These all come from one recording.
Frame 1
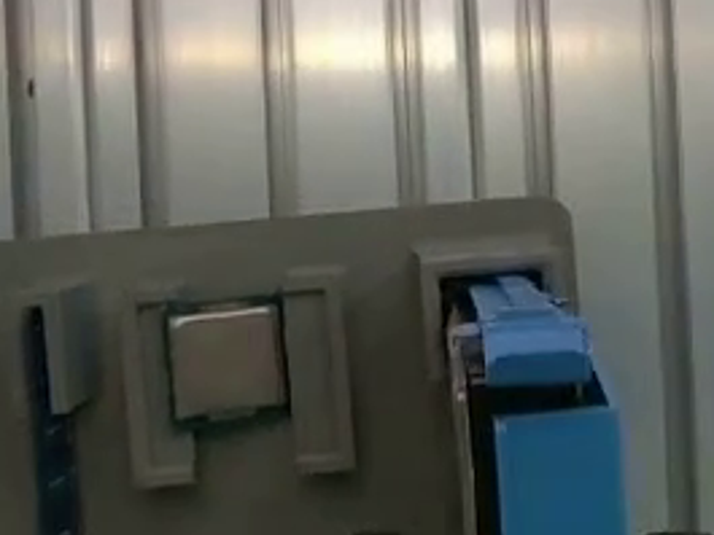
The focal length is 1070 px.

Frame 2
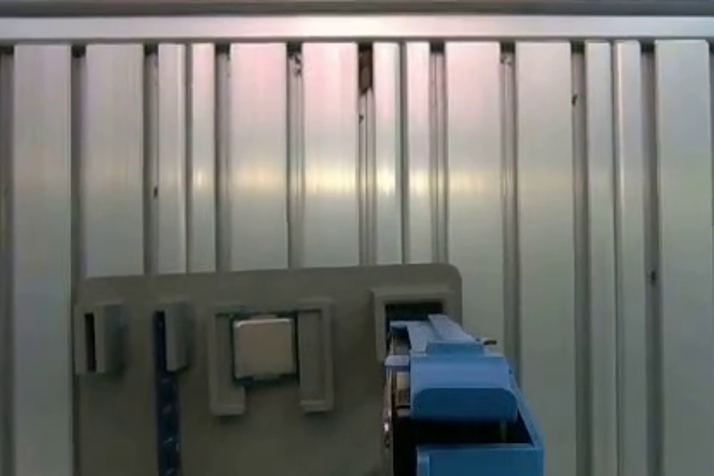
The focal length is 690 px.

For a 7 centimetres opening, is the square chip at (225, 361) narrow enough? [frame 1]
Yep.
